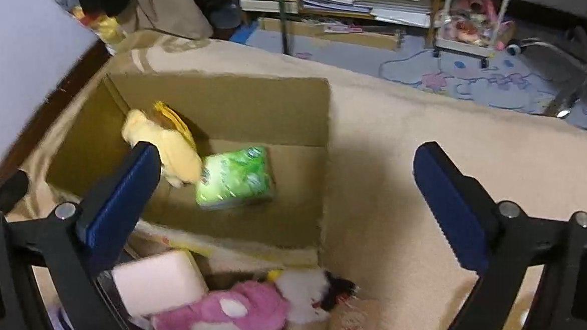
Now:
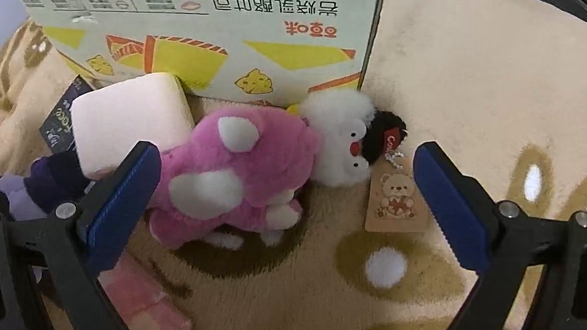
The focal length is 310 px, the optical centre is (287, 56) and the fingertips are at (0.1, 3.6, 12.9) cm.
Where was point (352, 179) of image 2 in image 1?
[316, 319]
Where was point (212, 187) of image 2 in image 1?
out of view
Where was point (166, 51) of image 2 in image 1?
[177, 240]
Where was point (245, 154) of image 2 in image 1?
[240, 318]
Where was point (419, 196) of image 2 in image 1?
[368, 326]
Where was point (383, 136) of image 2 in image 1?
[335, 298]
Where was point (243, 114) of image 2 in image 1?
[236, 297]
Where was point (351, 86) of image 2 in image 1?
[311, 268]
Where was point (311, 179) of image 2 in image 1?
[286, 321]
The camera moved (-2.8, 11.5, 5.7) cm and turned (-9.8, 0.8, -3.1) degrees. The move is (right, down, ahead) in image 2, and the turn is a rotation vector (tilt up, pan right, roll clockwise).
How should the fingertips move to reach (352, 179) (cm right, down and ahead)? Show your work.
In image 1: (316, 319)
Lens distortion: too large to triangulate
Depth ≈ 16.6 cm
Right of the camera ≈ 3.7 cm
Down from the camera ≈ 7.1 cm
Offset = (right, down, depth) - fingertips = (3.7, 7.1, 16.6) - (0.1, 3.6, 12.9) = (3.6, 3.5, 3.7) cm
Between the fingers? no
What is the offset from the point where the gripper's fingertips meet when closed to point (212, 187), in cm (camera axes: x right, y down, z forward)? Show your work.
In image 1: out of view, so can't triangulate
Depth ≈ 14.3 cm
Right of the camera ≈ -3.8 cm
Down from the camera ≈ 6.6 cm
Offset = (right, down, depth) - fingertips = (-3.8, 6.6, 14.3) - (0.1, 3.6, 12.9) = (-3.9, 3.0, 1.4) cm
Between the fingers? no
